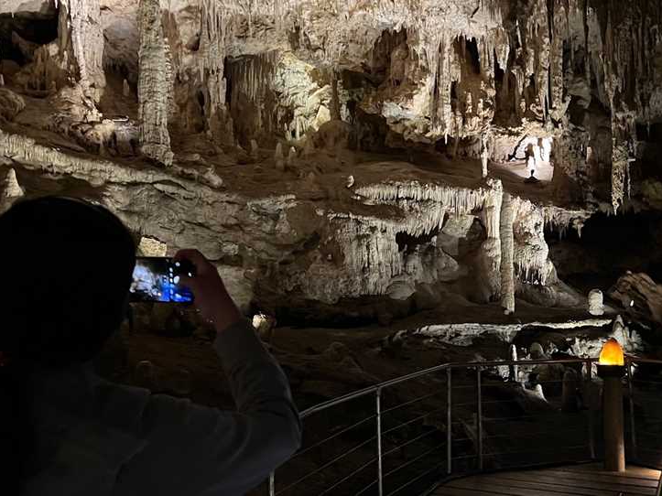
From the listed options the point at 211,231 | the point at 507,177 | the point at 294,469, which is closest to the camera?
the point at 294,469

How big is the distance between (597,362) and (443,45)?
14.9 metres

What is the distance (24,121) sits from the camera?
1347cm

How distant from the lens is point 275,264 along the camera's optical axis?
14.7 metres

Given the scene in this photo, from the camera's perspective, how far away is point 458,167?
19278 millimetres

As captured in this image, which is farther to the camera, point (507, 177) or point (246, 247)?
point (507, 177)

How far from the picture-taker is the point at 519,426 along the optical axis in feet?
33.6

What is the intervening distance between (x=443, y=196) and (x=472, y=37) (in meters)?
5.16

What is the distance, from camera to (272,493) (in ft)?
7.76

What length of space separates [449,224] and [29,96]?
1096cm

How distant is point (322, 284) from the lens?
47.6 ft

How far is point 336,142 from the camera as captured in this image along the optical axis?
62.5ft

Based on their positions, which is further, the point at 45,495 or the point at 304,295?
the point at 304,295

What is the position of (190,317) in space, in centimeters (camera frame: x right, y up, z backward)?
(-264, -130, -1224)

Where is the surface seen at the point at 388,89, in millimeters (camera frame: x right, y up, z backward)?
(1652, 4548, -18586)

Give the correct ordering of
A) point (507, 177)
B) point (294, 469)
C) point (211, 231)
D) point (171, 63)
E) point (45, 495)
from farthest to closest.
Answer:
point (507, 177) → point (171, 63) → point (211, 231) → point (294, 469) → point (45, 495)

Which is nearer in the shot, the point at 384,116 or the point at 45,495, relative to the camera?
the point at 45,495

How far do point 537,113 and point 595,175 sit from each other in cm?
459

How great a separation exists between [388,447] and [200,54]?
12.9 metres

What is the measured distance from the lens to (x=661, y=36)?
1700cm

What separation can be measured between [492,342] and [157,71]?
32.2 feet

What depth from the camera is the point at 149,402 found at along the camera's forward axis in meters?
0.93

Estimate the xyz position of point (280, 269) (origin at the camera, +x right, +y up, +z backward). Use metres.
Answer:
(-1.14, -0.49, -14.72)
